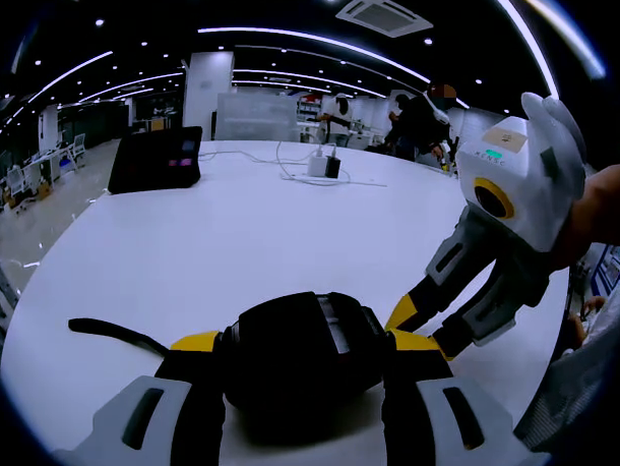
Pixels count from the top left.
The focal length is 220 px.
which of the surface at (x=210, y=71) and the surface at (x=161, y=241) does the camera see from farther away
the surface at (x=210, y=71)

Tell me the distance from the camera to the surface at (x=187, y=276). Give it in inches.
8.0 inches

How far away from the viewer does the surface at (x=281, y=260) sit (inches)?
9.9 inches

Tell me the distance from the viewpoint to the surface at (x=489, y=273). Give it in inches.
11.1 inches

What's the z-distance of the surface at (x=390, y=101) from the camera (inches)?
212.0 inches

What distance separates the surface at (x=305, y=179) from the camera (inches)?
20.6 inches

